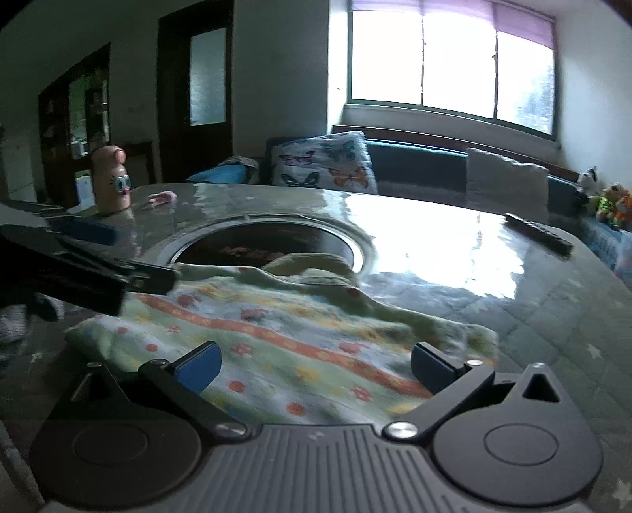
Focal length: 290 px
Q1. So how far away from us is the spot at pixel <471, 290> in this picture, in inches?
A1. 11.1 inches

Q2. Using depth, how far is the spot at pixel <471, 290> from the spot at pixel <347, 257>, in inches?
A2. 5.9 inches

Q3. Along the viewing direction, how far away is the spot at pixel <287, 101>, in inches?
A3. 73.4 inches

Q4. which is deeper the spot at pixel <322, 193> or the spot at pixel <516, 248>
A4. The spot at pixel <322, 193>

Q5. Estimate, in the real 3D scene, the distance from the spot at pixel <516, 248> to the spot at pixel <315, 153>. Use inches.
A5. 58.5 inches

Q6. Give me the depth of the spot at pixel <315, 153>. Use inches.
A6. 65.7 inches

